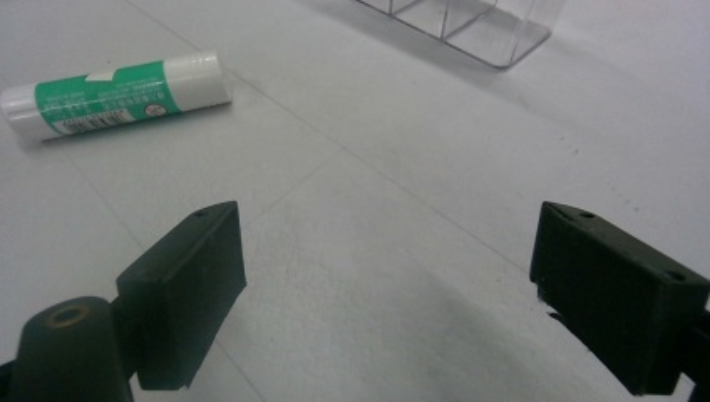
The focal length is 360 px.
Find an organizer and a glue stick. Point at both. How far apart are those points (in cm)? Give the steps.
Organizer: pixel (469, 25), depth ≈ 23.1 cm
Glue stick: pixel (116, 92), depth ≈ 16.6 cm
Difference in the image plane ≈ 19.4 cm
Depth difference = 23.1 - 16.6 = 6.5 cm
Total distance = √(difference in the image plane² + depth difference²) = √(19.4² + 6.5²) = 20.5 cm
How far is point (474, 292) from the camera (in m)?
0.131
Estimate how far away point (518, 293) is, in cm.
13.0
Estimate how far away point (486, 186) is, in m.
0.157
